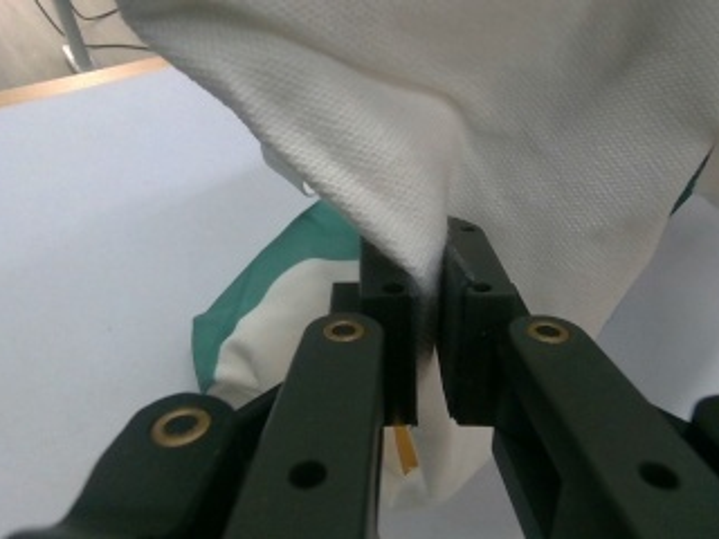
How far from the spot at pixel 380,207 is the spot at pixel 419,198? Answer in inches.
0.4
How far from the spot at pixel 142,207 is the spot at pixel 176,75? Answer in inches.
6.7
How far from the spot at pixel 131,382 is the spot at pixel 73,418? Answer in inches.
1.1
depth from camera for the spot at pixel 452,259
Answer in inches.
3.8
